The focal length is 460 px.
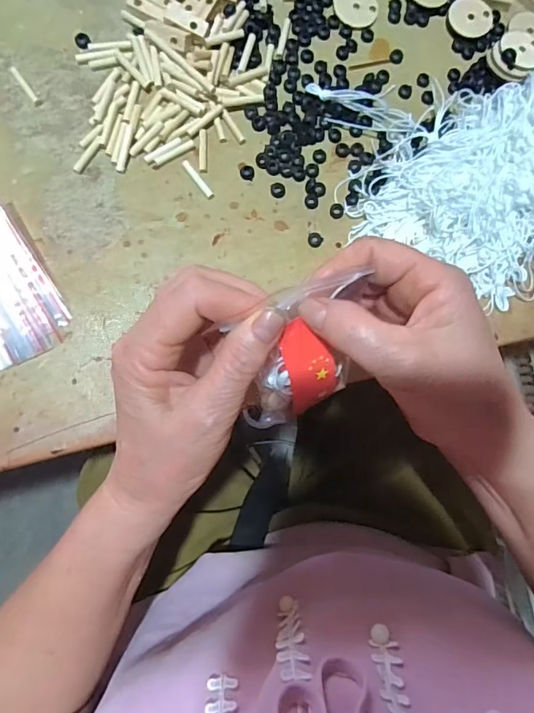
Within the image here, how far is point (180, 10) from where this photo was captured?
31.8 cm

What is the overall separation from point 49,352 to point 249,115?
0.216 m

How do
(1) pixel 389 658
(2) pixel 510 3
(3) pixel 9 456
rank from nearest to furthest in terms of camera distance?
(1) pixel 389 658
(3) pixel 9 456
(2) pixel 510 3

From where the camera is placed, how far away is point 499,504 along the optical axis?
254 mm

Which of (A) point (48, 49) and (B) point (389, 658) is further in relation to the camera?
(A) point (48, 49)

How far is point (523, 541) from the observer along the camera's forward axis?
0.858 feet

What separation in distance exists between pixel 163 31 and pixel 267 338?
9.78 inches

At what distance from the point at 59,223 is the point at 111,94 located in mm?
98

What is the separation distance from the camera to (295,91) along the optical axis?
0.336m

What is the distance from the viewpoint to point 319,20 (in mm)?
345

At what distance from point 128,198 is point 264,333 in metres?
0.173

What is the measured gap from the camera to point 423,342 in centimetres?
20.4

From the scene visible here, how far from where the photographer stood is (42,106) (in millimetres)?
319

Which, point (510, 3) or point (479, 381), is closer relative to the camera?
point (479, 381)

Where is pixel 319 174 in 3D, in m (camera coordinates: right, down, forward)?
(0.038, -0.133, 0.332)

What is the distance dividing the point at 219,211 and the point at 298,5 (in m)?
0.175

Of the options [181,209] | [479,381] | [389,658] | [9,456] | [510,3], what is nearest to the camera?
[479,381]

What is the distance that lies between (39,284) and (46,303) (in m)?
0.013

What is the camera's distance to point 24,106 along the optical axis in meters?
0.318

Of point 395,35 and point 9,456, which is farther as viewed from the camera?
point 395,35

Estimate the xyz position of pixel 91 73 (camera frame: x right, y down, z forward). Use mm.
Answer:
(-124, -199, 323)

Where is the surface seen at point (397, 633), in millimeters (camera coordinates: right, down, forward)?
(74, 156, 259)

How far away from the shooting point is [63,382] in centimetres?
29.8
